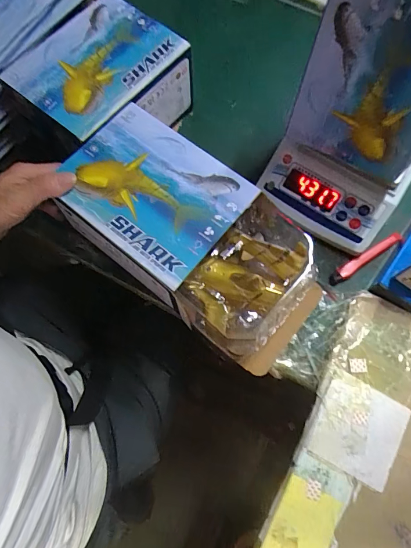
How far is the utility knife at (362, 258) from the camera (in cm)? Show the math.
Edge pixels: (329, 282), (401, 235)
Physical span across the line of sight ≈ 12.0 cm
Span in the image = √((401 - 329)² + (282 - 235)²) = 86 px
Focal length ≈ 350 px
Depth = focal length × physical span / span in the image = 350 × 12.0 / 86 = 48.8 cm
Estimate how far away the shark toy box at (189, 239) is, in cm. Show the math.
Edge pixels: (85, 142), (300, 326)
Physical span across the line of sight ≈ 34.4 cm
Span in the image = √((300 - 85)² + (326 - 142)²) = 283 px
Depth = focal length × physical span / span in the image = 350 × 34.4 / 283 = 42.5 cm
